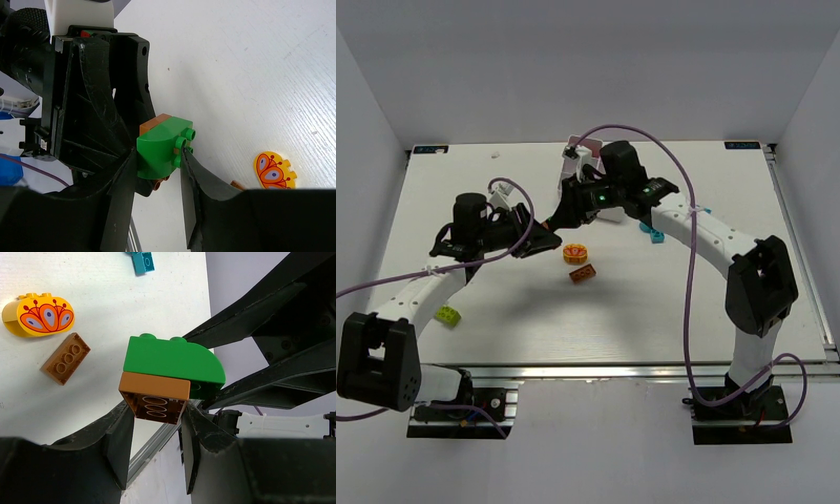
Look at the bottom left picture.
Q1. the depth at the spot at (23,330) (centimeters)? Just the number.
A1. 20.7

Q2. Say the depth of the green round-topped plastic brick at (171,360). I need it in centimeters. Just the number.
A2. 9.9

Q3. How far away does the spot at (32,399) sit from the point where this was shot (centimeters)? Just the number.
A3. 24.2

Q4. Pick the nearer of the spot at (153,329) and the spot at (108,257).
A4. spot at (108,257)

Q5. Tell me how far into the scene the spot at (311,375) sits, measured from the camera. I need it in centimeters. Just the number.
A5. 12.4

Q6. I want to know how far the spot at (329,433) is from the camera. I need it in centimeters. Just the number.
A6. 40.5

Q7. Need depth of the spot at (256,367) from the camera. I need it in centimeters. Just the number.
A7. 77.3

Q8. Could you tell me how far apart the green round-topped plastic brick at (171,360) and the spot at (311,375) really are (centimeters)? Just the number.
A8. 8.7

